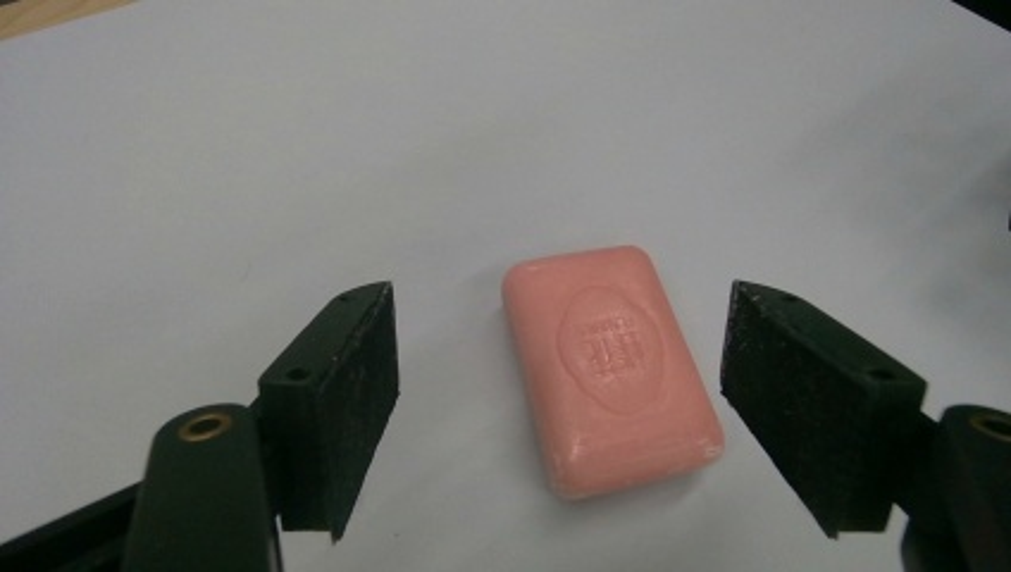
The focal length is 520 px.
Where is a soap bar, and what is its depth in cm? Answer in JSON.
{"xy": [630, 432], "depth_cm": 14.8}
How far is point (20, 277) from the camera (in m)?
0.196
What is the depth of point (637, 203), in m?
0.225
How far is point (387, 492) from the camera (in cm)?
16.4
